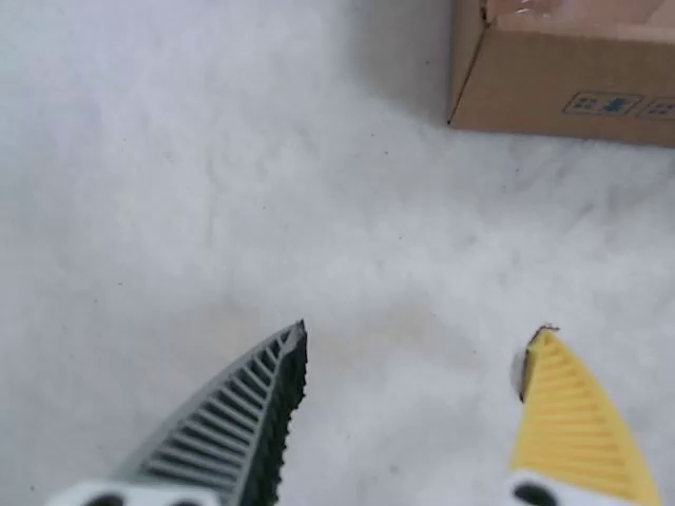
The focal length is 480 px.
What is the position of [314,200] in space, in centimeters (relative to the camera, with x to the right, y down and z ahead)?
(-0.8, -1.8, 16.3)

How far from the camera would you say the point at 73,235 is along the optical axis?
0.16m

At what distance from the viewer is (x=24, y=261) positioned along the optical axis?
6.22 inches

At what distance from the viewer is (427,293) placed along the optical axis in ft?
0.51

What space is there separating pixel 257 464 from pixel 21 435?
0.338 ft

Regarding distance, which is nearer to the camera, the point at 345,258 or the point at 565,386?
the point at 565,386

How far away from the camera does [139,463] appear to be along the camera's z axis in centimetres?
8.0

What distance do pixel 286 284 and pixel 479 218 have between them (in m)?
0.07

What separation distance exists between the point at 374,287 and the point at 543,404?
0.221 ft

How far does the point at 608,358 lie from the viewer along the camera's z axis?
148mm

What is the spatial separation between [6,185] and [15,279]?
3.4cm

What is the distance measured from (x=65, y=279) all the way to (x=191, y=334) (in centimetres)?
4.6

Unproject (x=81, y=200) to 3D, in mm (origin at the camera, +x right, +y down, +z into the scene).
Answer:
(-88, -18, 163)

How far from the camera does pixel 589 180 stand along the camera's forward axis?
163 mm

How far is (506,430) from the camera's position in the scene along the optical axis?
0.472ft

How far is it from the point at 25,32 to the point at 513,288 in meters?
0.20

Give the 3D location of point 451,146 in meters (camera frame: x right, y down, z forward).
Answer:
(0.040, -0.038, 0.167)

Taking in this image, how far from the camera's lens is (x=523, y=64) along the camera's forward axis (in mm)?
140

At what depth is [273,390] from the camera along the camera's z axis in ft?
0.33

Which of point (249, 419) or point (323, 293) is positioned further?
point (323, 293)

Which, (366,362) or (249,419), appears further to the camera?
(366,362)
